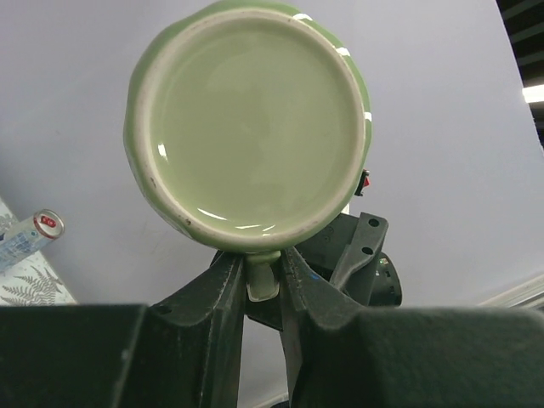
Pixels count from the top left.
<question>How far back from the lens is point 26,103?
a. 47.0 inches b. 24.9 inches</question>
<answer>b.</answer>
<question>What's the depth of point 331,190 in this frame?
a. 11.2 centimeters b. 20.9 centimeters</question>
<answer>a.</answer>
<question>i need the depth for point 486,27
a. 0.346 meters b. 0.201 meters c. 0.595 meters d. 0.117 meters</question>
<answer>c.</answer>
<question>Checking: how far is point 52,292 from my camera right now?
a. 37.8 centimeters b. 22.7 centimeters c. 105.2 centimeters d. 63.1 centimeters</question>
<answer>d.</answer>
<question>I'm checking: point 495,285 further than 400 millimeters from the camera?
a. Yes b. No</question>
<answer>a.</answer>
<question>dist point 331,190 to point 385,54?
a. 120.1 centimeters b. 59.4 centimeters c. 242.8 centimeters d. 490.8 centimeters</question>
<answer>b.</answer>
